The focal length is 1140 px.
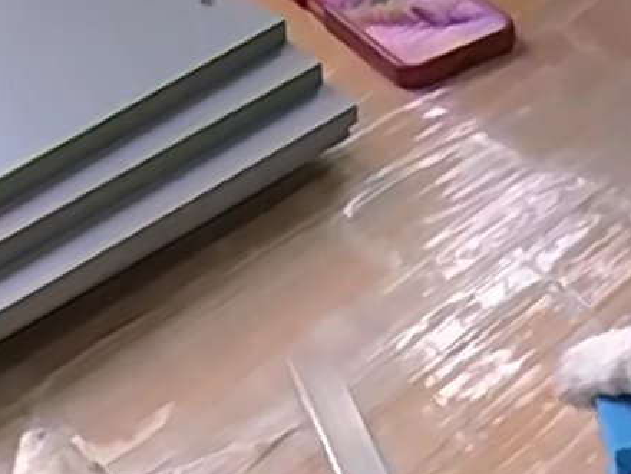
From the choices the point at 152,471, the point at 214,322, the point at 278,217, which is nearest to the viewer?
the point at 152,471

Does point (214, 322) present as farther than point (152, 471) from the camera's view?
Yes

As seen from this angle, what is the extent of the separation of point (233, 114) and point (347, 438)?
193 mm

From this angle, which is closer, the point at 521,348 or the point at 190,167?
the point at 521,348

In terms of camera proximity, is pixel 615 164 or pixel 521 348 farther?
pixel 615 164

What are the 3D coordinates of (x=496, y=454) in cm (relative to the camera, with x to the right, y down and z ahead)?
(6.9, 8.2, 42.7)

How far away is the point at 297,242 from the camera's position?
518 mm

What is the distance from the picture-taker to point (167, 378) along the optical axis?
46.5 centimetres

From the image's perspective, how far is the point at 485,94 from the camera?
61.7 centimetres

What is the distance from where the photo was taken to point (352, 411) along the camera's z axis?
1.461 feet

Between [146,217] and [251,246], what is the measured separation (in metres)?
0.073

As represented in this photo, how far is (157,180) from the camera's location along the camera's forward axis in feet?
1.870

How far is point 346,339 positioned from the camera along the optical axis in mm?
472

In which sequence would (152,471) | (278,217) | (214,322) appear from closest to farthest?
(152,471)
(214,322)
(278,217)

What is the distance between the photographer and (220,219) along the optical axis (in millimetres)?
545

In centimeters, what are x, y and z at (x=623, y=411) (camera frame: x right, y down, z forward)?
(9.2, 5.2, 33.4)

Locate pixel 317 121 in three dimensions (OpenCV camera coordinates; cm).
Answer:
(0.1, -5.5, 54.6)

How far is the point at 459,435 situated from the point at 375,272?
9.4 cm

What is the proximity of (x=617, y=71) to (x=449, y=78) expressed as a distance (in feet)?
0.296

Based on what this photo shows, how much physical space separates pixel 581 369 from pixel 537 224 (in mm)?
189

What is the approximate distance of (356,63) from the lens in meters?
0.629

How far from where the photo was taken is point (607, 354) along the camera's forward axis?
13.23 inches

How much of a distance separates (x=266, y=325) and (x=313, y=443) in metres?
0.065
